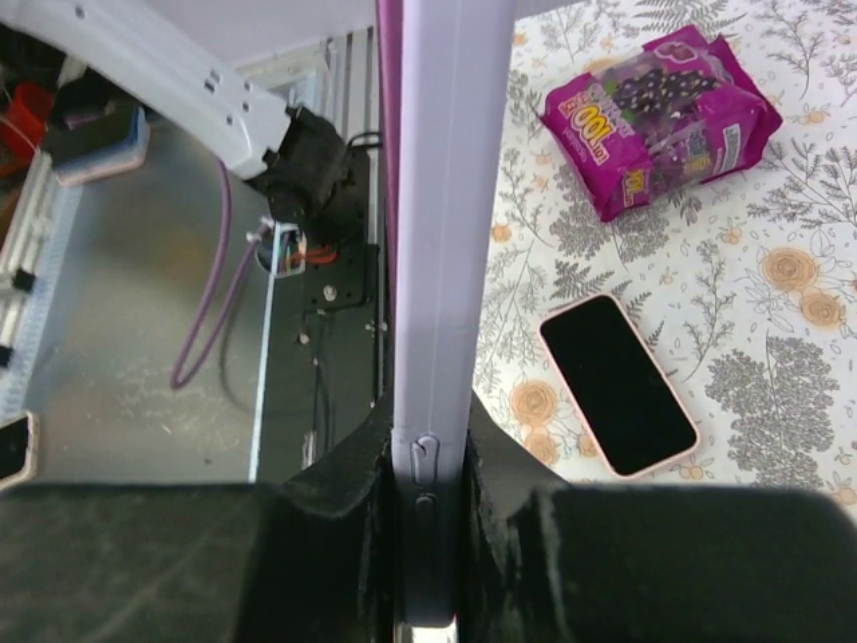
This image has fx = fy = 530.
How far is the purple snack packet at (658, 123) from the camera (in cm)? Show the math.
Real size ≈ 16.8 cm
Opposite edges: (570, 166), (750, 80)
Size in pixels = √((750 - 570)² + (166 - 80)²) = 199 px
Depth = focal length × real size / size in pixels = 530 × 16.8 / 199 = 44.7 cm
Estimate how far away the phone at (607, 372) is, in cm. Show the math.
Real size ≈ 14.7 cm
Opposite edges: (569, 307), (662, 464)
Size in pixels = √((662 - 569)² + (464 - 307)²) = 182 px
Depth = focal length × real size / size in pixels = 530 × 14.7 / 182 = 42.8 cm
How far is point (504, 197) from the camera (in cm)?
53.7
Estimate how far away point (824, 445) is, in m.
0.378
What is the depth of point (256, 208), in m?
0.633
